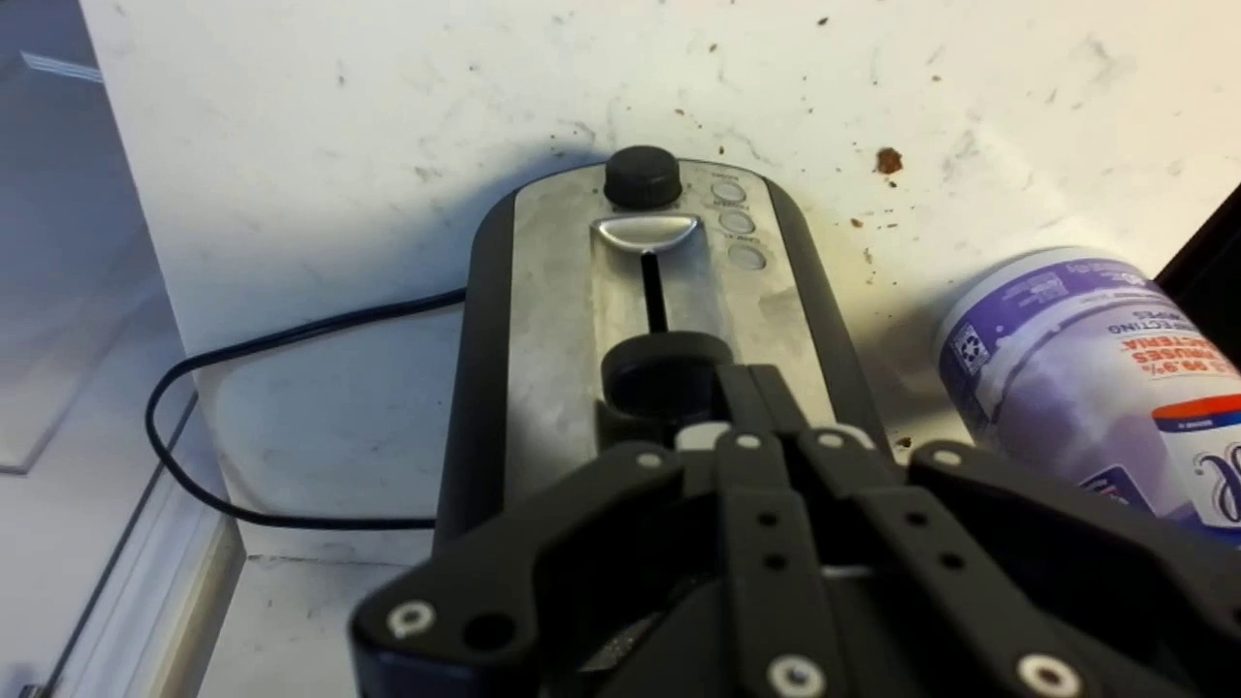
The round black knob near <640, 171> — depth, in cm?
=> 25.4cm
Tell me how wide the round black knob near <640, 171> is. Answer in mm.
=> 27mm
